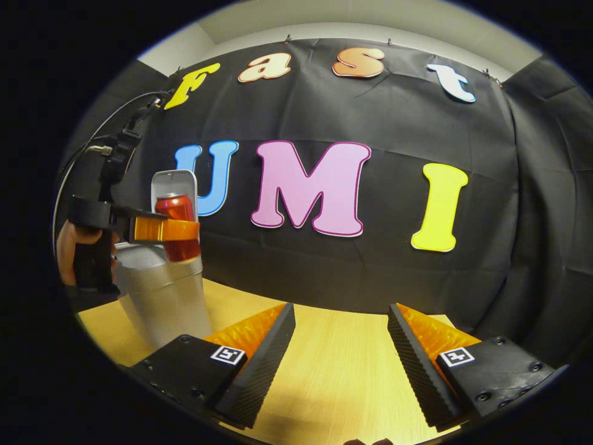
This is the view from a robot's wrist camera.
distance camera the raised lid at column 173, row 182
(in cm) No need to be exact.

40 centimetres

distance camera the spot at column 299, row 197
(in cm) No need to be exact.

60 centimetres

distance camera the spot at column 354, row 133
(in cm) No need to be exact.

53 centimetres

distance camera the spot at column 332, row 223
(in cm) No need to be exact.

58 centimetres

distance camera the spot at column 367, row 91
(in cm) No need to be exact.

52 centimetres

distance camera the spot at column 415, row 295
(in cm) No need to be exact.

55 centimetres

